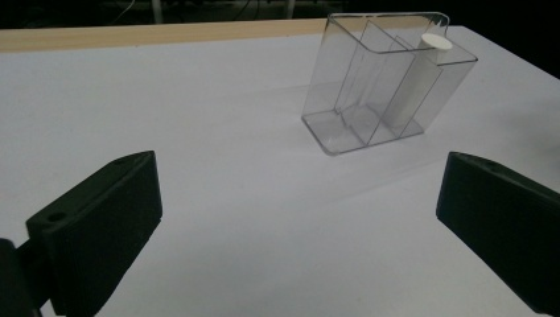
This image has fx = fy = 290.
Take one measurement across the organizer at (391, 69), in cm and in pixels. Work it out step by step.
Actual size ≈ 13.4 cm
Edges: (310, 84), (459, 82)
Size in the image = sqrt((459 - 310)^2 + (84 - 82)^2) = 149 px
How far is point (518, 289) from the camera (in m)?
0.07
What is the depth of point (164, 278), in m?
0.17
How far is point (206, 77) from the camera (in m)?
0.32
